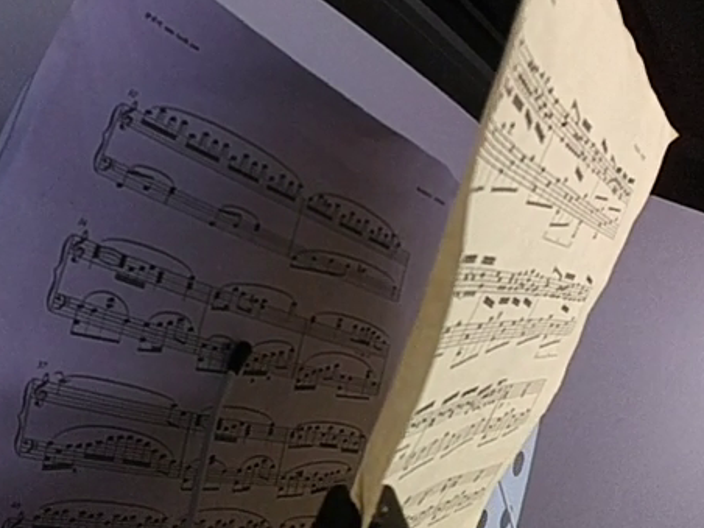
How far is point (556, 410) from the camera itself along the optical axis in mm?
836

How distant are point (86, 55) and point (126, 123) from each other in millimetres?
28

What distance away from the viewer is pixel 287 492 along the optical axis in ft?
0.722

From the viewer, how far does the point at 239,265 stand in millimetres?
204

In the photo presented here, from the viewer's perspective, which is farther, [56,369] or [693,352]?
[693,352]

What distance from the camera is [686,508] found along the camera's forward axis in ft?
2.100

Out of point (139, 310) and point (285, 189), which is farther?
point (285, 189)

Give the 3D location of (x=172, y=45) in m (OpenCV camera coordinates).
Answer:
(-0.067, -0.081, 0.176)

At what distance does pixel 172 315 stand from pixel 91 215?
47mm

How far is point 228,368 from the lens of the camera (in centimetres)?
19.7

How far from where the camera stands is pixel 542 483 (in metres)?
0.817

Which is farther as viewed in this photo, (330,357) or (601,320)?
(601,320)

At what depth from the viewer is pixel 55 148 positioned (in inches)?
5.78

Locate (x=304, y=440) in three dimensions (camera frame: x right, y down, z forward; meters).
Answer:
(-0.021, 0.080, 0.228)

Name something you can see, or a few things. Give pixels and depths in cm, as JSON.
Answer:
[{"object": "lilac page", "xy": [154, 315], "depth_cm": 17.7}]

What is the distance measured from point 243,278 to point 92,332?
0.215ft

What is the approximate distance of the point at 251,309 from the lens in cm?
20.9

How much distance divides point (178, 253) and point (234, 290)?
2.9 cm
